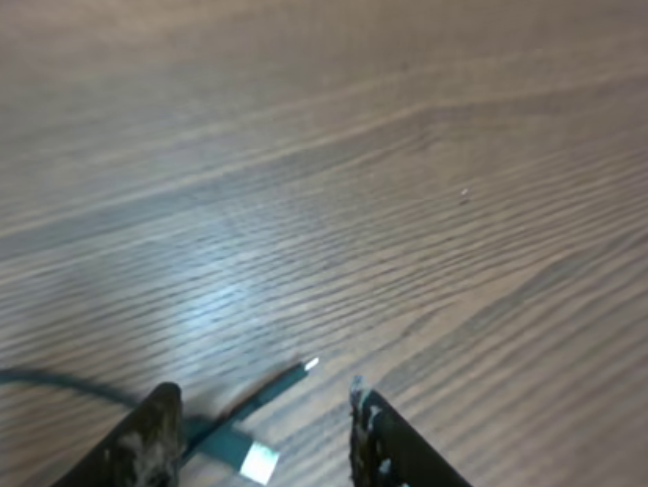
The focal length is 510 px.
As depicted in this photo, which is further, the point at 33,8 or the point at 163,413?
the point at 33,8

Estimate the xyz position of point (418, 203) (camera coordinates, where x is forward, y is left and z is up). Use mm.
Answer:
(267, -47, 21)

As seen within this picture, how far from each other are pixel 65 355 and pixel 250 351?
7.6 cm

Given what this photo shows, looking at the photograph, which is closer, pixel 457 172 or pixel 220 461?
pixel 220 461

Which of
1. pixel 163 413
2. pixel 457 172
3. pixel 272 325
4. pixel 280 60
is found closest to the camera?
pixel 163 413

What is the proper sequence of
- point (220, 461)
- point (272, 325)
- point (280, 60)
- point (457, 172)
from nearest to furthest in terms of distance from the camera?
point (220, 461) < point (272, 325) < point (280, 60) < point (457, 172)

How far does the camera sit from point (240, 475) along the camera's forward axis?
0.691ft

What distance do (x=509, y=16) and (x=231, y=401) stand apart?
274 mm

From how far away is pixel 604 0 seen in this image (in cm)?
34.8

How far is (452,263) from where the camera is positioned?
26.6 cm

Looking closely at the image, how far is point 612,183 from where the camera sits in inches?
12.34

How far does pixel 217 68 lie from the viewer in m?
0.25

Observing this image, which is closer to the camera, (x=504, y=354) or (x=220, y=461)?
(x=220, y=461)

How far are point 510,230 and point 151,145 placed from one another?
0.19 metres

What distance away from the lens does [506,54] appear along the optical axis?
0.31 meters

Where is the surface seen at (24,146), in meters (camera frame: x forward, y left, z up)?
(0.208, 0.130, 0.042)

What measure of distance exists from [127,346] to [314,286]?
87 mm

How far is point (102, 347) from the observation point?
0.665 feet

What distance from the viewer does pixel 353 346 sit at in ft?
0.78

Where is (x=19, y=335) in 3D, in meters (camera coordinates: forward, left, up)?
(0.193, 0.122, -0.037)

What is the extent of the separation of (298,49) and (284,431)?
18.7 cm

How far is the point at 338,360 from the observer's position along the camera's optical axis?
23.5 centimetres

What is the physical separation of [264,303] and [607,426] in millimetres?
189
